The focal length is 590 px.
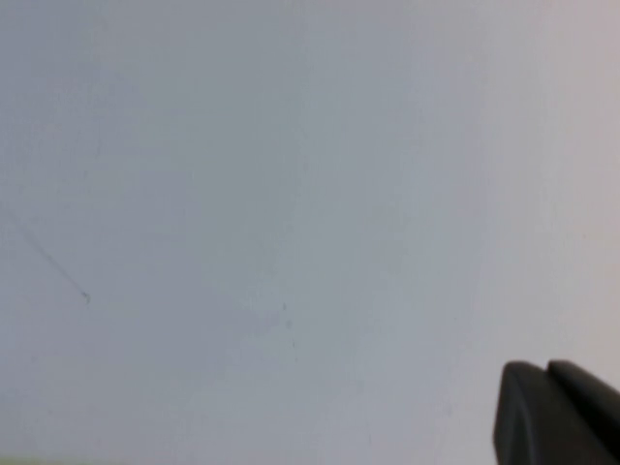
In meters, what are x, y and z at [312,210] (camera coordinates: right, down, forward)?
(0.004, -0.032, 0.547)

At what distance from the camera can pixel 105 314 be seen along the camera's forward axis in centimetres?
56.6

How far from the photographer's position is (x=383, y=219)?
1.800 feet

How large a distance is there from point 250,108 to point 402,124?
0.453 feet

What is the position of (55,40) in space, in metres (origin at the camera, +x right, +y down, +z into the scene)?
(-0.221, -0.180, 0.519)

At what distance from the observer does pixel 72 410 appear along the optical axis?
0.59 metres

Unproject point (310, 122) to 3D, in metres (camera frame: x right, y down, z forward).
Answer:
(0.002, -0.111, 0.532)

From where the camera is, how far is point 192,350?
57.4cm

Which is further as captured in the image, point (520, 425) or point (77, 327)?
point (77, 327)

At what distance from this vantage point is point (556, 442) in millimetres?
86

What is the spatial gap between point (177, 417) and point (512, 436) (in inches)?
20.84

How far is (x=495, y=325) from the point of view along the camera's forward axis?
569 mm

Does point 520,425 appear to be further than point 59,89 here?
No

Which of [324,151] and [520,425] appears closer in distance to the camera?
[520,425]

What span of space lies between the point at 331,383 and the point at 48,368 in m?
0.28

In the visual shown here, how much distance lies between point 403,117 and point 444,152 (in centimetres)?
4.9

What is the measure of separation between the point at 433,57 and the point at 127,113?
0.28m

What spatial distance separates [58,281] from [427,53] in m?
0.40

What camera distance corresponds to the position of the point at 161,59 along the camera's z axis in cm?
52.2

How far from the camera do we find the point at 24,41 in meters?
0.52

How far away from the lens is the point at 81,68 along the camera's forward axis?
0.52 m
